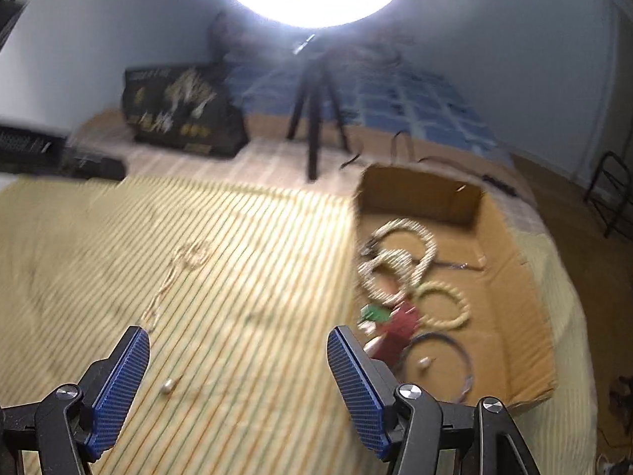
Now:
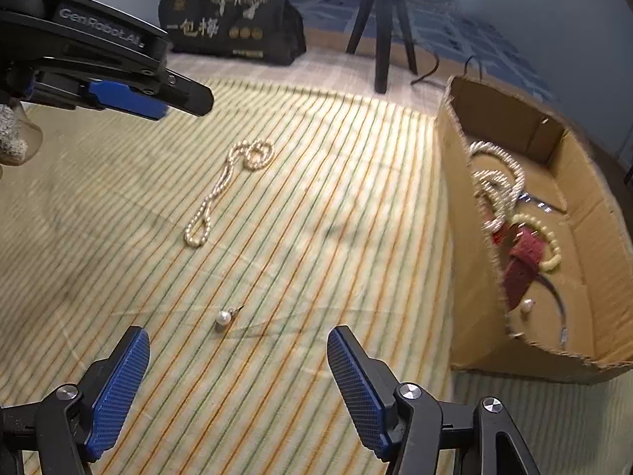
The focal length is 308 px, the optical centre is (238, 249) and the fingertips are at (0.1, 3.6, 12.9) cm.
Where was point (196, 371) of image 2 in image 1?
[149, 423]
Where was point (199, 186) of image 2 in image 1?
[151, 281]
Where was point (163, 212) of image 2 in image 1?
[124, 302]
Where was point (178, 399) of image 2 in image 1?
[137, 443]
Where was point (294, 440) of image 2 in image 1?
[221, 471]
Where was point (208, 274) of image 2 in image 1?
[157, 352]
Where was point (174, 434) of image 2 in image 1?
[136, 467]
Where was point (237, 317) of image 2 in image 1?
[178, 384]
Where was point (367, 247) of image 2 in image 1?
[279, 329]
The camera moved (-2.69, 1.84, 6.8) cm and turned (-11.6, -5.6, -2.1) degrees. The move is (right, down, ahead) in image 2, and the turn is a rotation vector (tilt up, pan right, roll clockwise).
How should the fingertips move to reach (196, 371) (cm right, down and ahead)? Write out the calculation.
In image 1: (149, 423)
Lens distortion: too large to triangulate
Depth: about 16.2 cm
Right of the camera: about -2.4 cm
Down from the camera: about 6.8 cm
Offset = (right, down, depth) - fingertips = (-2.4, 6.8, 16.2) - (0.1, 3.6, 12.9) = (-2.5, 3.2, 3.3) cm
If I closed now, would that point be between the fingertips? no
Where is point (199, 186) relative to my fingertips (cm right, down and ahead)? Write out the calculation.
In image 1: (151, 281)
Lens distortion: too large to triangulate
Depth: about 24.0 cm
Right of the camera = (x - centre x) * depth / focal length = (199 - 238) * 24.0 / 308 = -3.0 cm
Down from the camera = (y - centre y) * depth / focal length = (186 - 249) * 24.0 / 308 = -4.9 cm
Offset = (right, down, depth) - fingertips = (-3.0, -4.9, 24.0) - (0.1, 3.6, 12.9) = (-3.1, -8.5, 11.1) cm
If I closed now, would that point be between the fingertips? no
